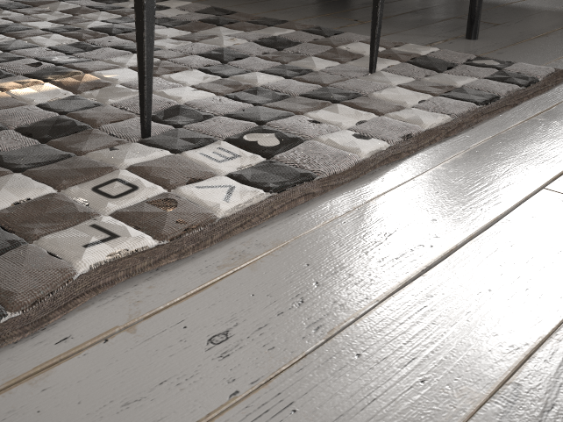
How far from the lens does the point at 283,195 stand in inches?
42.7

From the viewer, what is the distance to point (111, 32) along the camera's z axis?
6.69 ft

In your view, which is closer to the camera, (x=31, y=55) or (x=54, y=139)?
(x=54, y=139)

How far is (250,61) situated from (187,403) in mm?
1246

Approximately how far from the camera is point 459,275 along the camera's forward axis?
3.09ft

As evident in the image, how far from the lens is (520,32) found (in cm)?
236

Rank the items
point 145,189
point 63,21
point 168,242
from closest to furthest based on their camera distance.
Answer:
point 168,242
point 145,189
point 63,21

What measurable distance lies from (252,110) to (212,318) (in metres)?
0.67

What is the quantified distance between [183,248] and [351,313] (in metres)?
0.21

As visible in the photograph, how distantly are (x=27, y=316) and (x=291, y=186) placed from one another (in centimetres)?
46

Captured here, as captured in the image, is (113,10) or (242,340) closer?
(242,340)

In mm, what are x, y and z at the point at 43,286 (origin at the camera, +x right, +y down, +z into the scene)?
(-249, 79, 808)

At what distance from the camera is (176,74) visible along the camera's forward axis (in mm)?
1681

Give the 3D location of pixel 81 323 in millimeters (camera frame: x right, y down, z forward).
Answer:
(-205, 115, 799)

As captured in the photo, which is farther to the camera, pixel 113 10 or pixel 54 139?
pixel 113 10

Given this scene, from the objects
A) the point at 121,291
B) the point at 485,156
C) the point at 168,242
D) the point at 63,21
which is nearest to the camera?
the point at 121,291

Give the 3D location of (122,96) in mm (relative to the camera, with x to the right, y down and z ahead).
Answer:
(-310, -221, 1481)

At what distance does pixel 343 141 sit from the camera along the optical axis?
4.19 ft

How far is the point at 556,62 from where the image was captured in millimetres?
2009

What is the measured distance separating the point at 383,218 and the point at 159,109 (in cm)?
54

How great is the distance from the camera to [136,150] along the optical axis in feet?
3.90

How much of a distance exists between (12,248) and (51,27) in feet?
4.51

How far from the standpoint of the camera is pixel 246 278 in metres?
0.91
